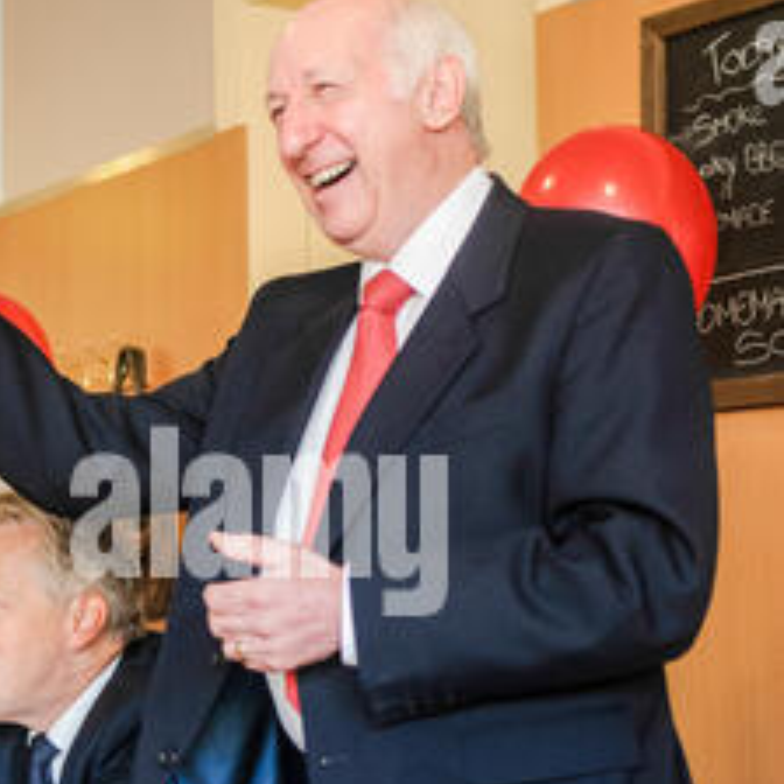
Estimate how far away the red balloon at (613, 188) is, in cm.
299.0
